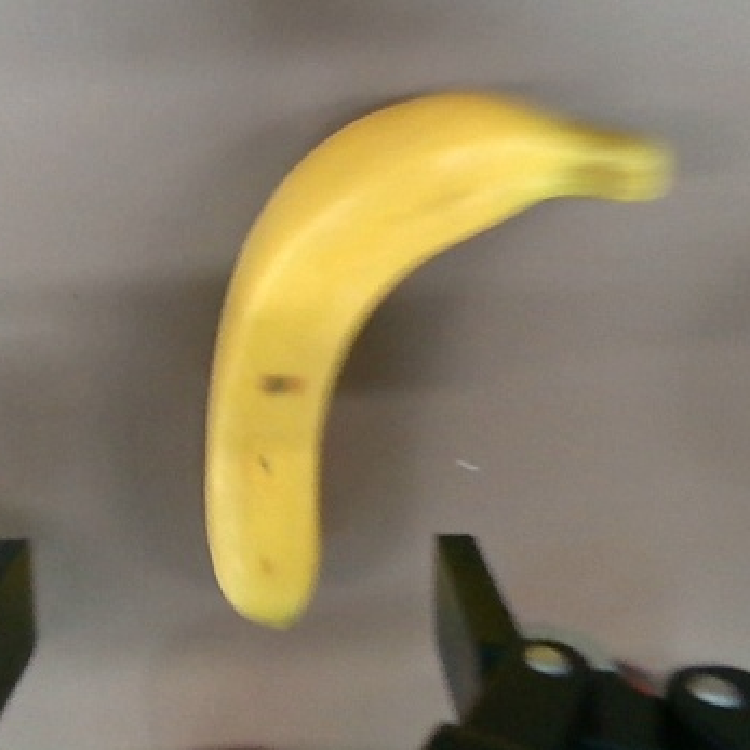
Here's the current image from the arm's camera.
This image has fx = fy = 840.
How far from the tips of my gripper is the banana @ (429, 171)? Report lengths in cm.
roughly 10.1 centimetres
